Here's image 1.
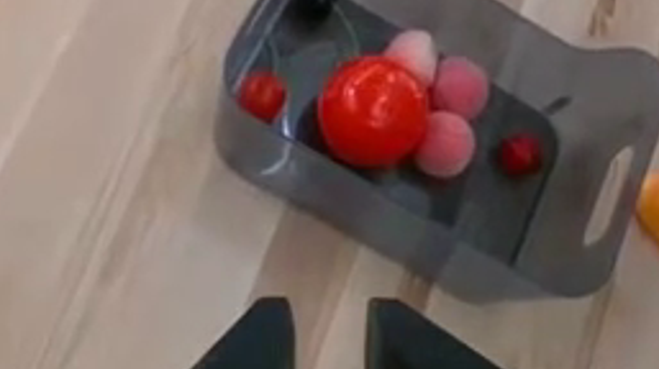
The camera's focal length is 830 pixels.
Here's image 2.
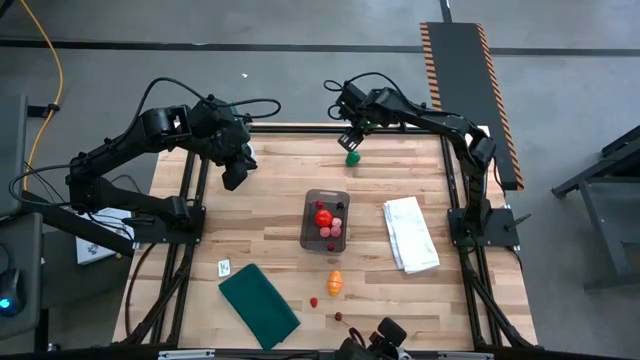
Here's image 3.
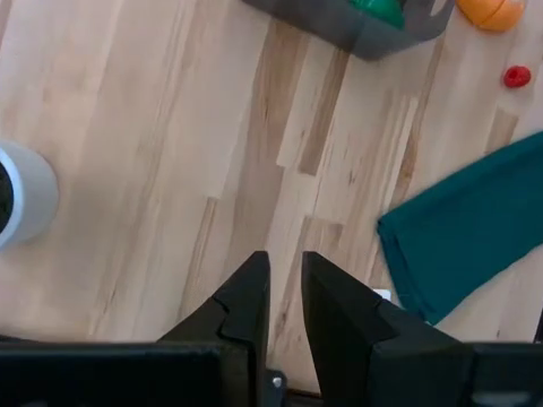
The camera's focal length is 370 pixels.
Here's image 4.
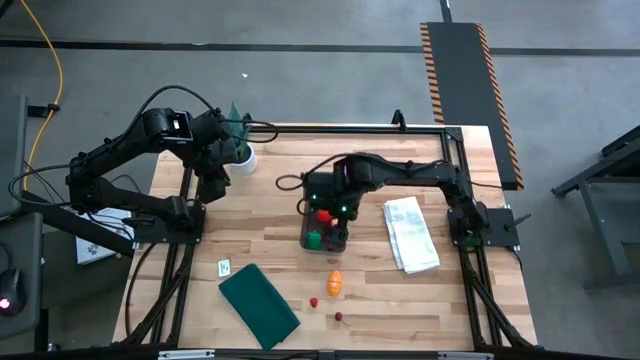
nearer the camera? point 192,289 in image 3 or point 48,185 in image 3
Point 48,185 in image 3.

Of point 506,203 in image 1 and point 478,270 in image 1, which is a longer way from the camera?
Point 506,203 in image 1.

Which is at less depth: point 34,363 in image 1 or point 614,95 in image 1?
Point 34,363 in image 1.

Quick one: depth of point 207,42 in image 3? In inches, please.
13.7 in.

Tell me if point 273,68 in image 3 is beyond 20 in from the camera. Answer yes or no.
No.

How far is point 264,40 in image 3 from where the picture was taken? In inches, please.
14.1 in.

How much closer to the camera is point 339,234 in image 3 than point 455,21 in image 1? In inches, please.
2.9 in.

